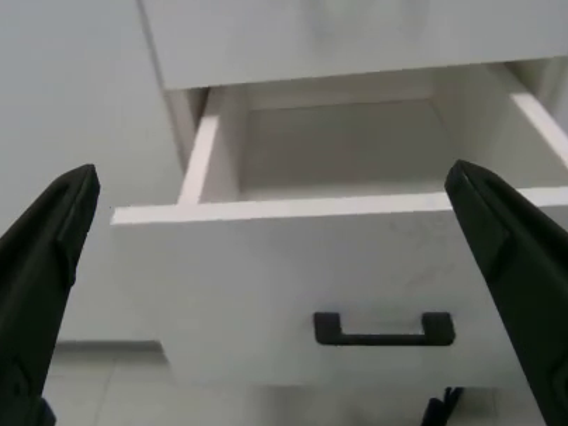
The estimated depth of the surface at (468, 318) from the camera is 0.36 meters.
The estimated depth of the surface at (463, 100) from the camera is 0.58 meters.
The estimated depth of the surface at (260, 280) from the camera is 0.34 meters.
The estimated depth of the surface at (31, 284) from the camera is 0.08 meters.
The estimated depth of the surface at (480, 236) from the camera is 0.12 meters.
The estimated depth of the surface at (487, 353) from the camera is 0.39 meters.
